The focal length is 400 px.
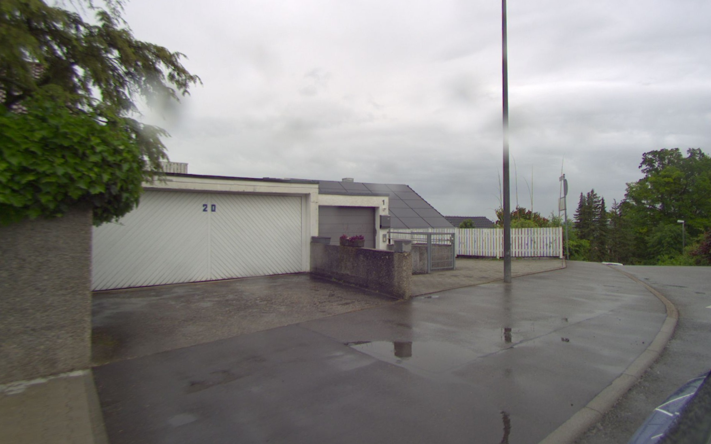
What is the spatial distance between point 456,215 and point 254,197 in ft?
96.3

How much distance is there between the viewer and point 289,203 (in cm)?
1058

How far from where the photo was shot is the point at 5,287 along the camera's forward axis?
3418 mm

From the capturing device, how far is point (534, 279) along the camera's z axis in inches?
355

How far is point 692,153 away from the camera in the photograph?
76744 millimetres

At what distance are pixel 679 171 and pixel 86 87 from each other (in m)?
91.8

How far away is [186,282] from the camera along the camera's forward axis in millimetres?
8857

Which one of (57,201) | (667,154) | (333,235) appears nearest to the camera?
(57,201)

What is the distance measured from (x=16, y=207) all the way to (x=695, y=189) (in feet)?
334

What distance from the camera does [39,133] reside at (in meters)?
3.46

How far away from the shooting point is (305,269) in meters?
10.9

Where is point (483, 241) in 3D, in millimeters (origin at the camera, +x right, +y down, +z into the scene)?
(4722, 684, 15049)

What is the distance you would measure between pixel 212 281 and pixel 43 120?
5947 millimetres

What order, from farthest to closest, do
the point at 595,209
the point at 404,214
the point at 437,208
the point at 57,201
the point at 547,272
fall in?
1. the point at 595,209
2. the point at 437,208
3. the point at 404,214
4. the point at 547,272
5. the point at 57,201

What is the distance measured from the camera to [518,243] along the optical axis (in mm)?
14546

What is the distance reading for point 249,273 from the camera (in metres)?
9.88

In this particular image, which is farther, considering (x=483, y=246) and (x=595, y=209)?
(x=595, y=209)

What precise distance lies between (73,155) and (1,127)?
61 cm

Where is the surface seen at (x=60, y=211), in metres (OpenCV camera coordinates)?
(-2.78, -0.09, 3.71)

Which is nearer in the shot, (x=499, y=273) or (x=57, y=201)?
(x=57, y=201)

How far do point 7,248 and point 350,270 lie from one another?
6.35 meters

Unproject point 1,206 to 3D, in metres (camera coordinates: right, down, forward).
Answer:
(-3.01, -0.13, 3.35)

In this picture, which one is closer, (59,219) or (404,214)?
(59,219)
